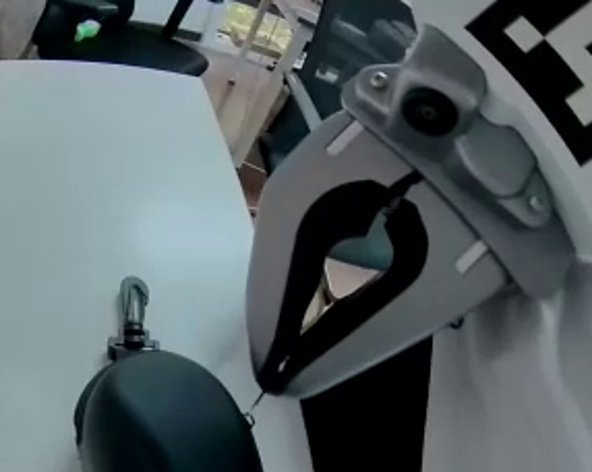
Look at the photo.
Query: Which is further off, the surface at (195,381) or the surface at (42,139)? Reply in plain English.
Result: The surface at (42,139), it's more distant.
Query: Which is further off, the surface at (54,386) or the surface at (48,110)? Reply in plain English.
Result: The surface at (48,110), it's more distant.
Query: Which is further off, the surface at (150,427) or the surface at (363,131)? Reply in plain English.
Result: The surface at (363,131), it's more distant.
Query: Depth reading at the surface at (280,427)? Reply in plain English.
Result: I'd estimate 6.2 inches.
